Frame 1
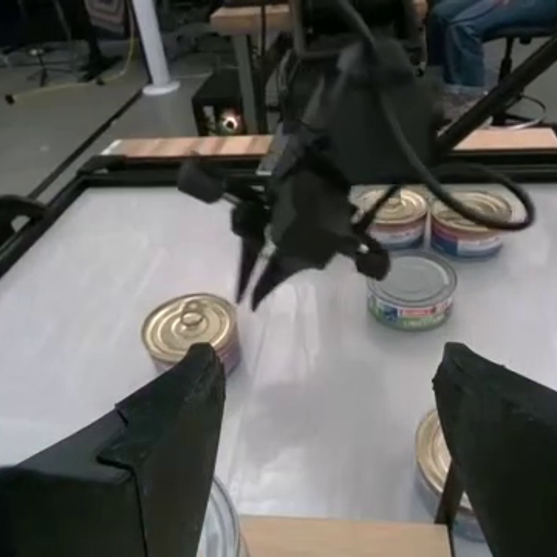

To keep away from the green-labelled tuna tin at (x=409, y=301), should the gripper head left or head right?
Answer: left
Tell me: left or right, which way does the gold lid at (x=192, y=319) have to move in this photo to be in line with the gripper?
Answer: right
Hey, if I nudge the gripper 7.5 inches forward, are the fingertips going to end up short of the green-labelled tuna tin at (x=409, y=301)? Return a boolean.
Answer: True
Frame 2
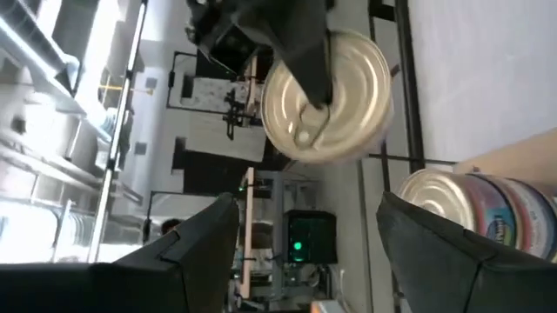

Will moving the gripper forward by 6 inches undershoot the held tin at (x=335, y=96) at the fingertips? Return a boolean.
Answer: False
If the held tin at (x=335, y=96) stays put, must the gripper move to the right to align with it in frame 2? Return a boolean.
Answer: True
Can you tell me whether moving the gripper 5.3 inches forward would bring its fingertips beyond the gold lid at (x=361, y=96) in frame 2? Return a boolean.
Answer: True
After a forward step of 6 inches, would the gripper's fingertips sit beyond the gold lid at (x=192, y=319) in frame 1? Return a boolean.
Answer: False
